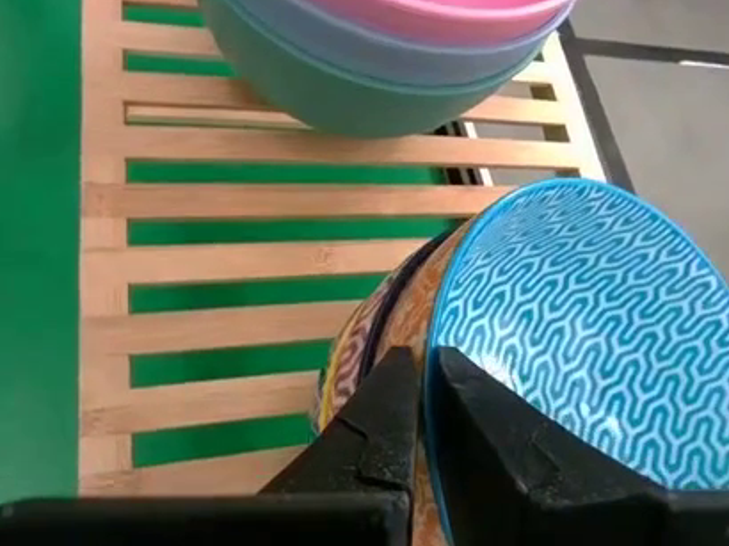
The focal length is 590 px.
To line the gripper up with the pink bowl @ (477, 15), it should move 1.7 cm to the right and 7.0 cm up.
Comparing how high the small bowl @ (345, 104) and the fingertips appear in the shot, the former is higher.
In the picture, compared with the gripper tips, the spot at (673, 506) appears lower.
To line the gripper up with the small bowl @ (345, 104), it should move 2.3 cm to the left and 4.3 cm up.
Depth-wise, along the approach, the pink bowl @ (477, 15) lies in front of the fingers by 9.1 cm.
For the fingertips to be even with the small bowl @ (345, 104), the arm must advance 12.0 cm.
